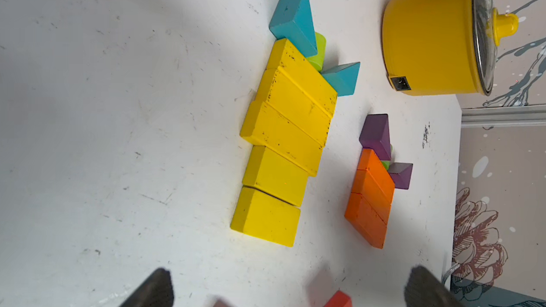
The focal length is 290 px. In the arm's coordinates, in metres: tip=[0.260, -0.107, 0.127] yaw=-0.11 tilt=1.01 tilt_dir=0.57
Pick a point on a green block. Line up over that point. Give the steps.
Green block: at (317, 61)
Going straight down, the gripper lands at: (135, 222)
Gap right in the picture: about 0.155 m
Gap up in the picture: about 0.117 m
Picture right, in the arm's axes = (cos(yaw), sin(yaw)) = (cos(-0.11), sin(-0.11)) = (0.994, -0.110)
Picture up, in the arm's axes = (-sin(yaw), cos(yaw)) = (0.110, 0.994)
Move = gap right * picture right + gap up * picture up = 0.155 * (0.994, -0.110) + 0.117 * (0.110, 0.994) = (0.167, 0.099) m
New position = tip + move = (0.260, -0.107) + (0.167, 0.099) = (0.427, -0.008) m
Distance to move = sqrt(0.167^2 + 0.099^2) = 0.194 m
Lined up already (within 0.02 m)? 0.194 >= 0.02, so no
